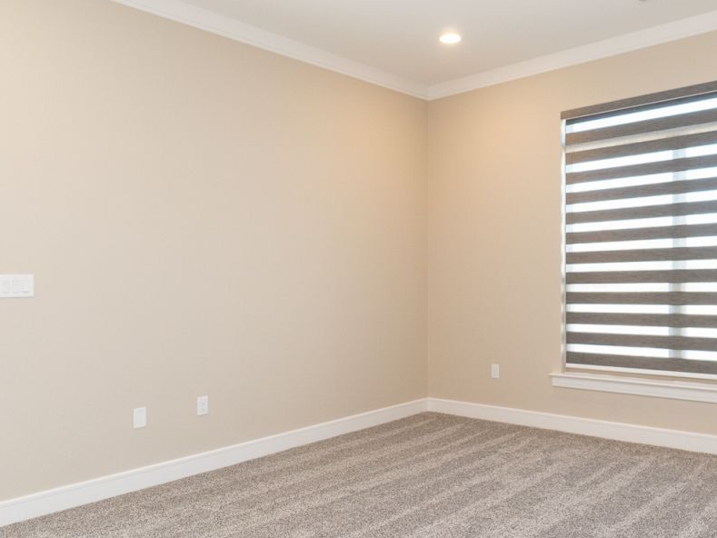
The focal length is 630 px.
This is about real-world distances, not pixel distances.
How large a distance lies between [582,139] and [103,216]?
3.36m

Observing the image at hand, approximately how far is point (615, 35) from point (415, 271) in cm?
255

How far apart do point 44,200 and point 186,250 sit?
32.8 inches

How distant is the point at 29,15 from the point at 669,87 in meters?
3.93

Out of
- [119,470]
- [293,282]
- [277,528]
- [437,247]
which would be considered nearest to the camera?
[277,528]

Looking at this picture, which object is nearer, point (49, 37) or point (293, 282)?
point (49, 37)

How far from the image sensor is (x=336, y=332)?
500 centimetres

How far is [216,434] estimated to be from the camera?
4.28m

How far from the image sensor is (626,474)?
3632mm

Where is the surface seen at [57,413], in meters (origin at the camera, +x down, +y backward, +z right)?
(0.78, -3.64, -1.57)

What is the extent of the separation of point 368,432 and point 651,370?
2223 mm

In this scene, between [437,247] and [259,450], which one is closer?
[259,450]

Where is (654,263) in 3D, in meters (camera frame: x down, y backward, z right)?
(-0.04, -4.24, 2.14)

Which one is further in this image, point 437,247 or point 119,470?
point 437,247

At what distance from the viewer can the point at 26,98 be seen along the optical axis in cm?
356

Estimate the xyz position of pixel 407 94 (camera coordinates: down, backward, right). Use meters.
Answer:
(-1.57, -5.61, 0.47)

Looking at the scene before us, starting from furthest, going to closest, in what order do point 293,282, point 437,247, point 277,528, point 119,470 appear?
point 437,247 > point 293,282 > point 119,470 > point 277,528

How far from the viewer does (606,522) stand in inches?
117

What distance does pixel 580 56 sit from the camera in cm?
464

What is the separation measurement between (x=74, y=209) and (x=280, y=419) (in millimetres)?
1948

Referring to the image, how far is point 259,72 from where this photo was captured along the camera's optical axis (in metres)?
4.54

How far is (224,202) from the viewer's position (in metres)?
4.34

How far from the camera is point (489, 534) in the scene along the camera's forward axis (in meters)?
2.91
